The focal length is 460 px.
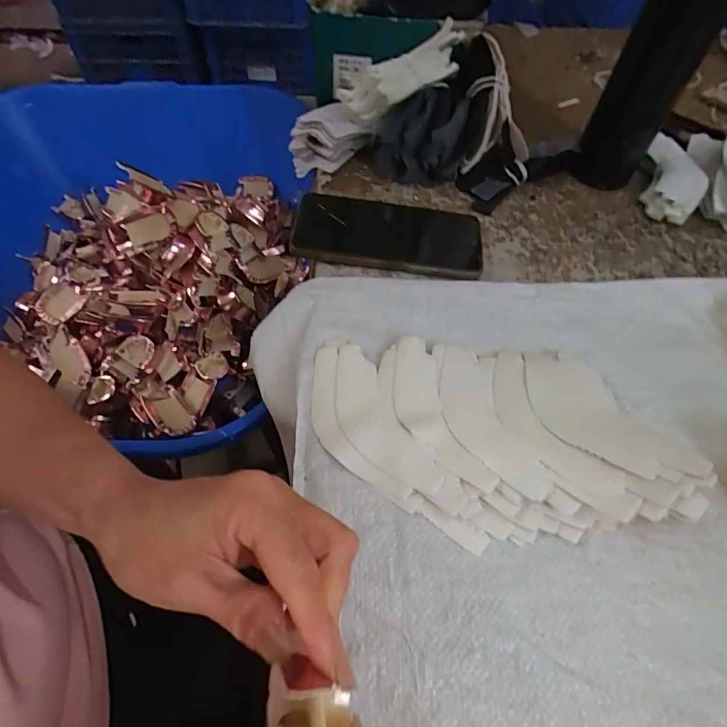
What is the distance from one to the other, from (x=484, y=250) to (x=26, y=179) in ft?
2.357

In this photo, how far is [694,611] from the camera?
0.837ft

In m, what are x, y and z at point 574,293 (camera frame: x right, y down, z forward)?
(0.178, -0.059, 0.386)

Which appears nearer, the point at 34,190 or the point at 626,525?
the point at 626,525

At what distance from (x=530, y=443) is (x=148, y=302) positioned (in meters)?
0.369

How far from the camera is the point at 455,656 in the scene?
23.5 cm

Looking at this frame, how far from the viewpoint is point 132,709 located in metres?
0.276

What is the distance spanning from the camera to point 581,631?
0.808 feet

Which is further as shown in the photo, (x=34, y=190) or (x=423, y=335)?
(x=34, y=190)

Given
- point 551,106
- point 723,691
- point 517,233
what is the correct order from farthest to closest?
point 551,106 → point 517,233 → point 723,691

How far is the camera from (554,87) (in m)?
0.615

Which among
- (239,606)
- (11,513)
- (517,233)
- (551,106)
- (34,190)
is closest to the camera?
(239,606)

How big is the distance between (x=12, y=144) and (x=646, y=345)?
0.872 metres

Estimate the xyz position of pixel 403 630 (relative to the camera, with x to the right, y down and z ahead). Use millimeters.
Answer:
(21, 140, 239)

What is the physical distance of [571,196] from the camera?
0.471 m

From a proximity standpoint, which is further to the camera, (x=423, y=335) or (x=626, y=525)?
(x=423, y=335)

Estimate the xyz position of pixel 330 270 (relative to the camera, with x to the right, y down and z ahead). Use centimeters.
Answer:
(-2.8, -7.8, 38.0)

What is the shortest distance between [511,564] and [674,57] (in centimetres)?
42.1

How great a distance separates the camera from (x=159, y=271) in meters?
0.468

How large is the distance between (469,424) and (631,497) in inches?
3.82

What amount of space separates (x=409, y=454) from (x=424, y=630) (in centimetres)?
9.4

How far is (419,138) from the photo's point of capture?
0.444m

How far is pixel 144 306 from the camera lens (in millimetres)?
444
